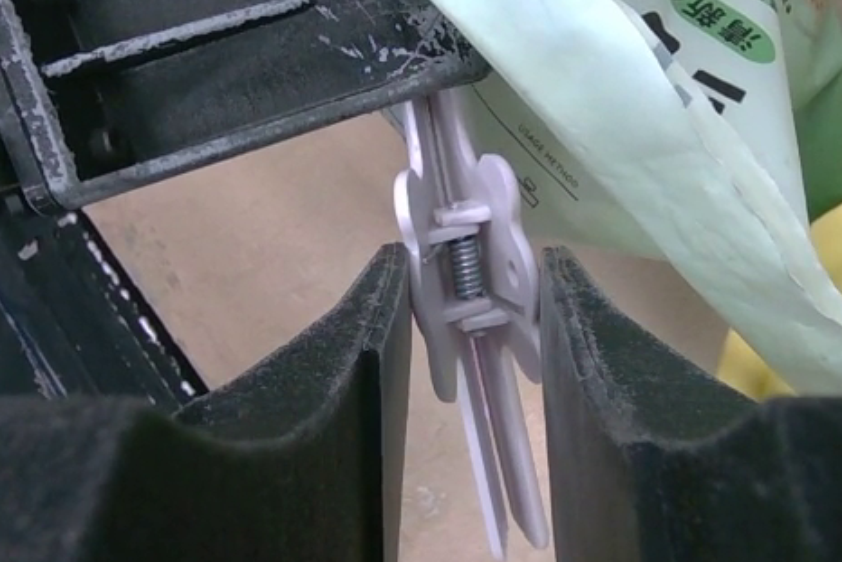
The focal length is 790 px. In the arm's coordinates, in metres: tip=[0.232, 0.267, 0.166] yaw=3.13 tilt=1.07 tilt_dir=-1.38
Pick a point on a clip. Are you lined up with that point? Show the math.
Clip: at (458, 188)
Where the gripper would land if lowered straight down: (477, 259)
Gap right in the picture ≈ -0.001 m
Gap up in the picture ≈ 0.013 m
Picture right, in the arm's axes = (cos(yaw), sin(yaw)) = (cos(3.13), sin(3.13)) = (-1.000, 0.012)
Picture up, in the arm's axes = (-sin(yaw), cos(yaw)) = (-0.012, -1.000)
Move = gap right × picture right + gap up × picture up = -0.001 × (-1.000, 0.012) + 0.013 × (-0.012, -1.000) = (0.001, -0.013) m
New position = tip + move = (0.232, 0.267) + (0.001, -0.013) = (0.233, 0.254) m
Length of the move = √(0.001² + (-0.013)²) = 0.013 m
Lined up (within 0.02 m)? 0.013 < 0.02, so yes
